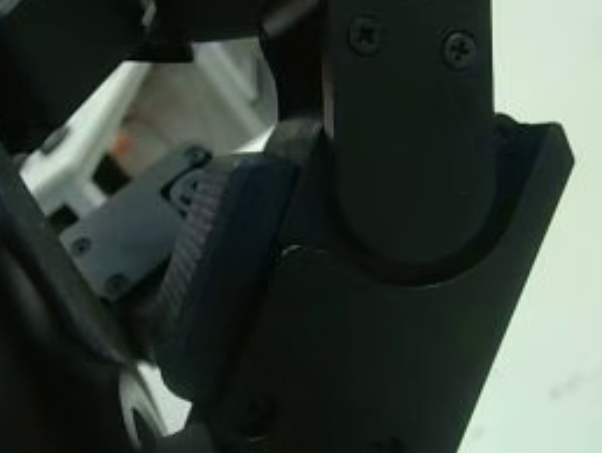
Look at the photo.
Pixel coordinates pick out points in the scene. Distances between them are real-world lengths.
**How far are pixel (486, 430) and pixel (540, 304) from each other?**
It's about 6 centimeters.

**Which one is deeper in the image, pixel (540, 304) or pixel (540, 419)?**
Pixel (540, 304), it's more distant.

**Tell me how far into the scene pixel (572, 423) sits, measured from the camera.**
25 centimeters, roughly.

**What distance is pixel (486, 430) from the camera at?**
It's roughly 26 centimeters from the lens.

